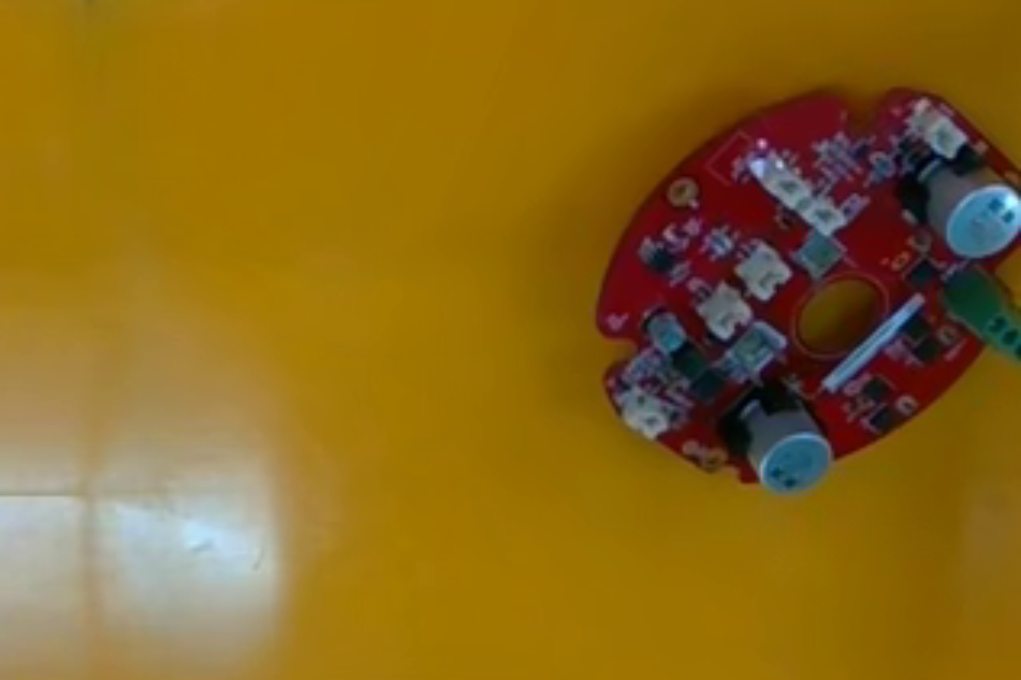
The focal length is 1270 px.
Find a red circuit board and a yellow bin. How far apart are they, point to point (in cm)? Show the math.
Red circuit board: at (713, 288), depth: about 25.4 cm
Yellow bin: at (188, 53), depth: about 24.4 cm
Offset across the image: about 11.3 cm
Depth offset = 25.4 - 24.4 = 1.0 cm
Straight-line distance = sqrt(offset across the image^2 + depth offset^2) = sqrt(11.3^2 + 1.0^2) = 11.3 cm
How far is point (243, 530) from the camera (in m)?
0.287
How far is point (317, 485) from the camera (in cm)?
28.3
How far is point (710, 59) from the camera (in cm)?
24.9
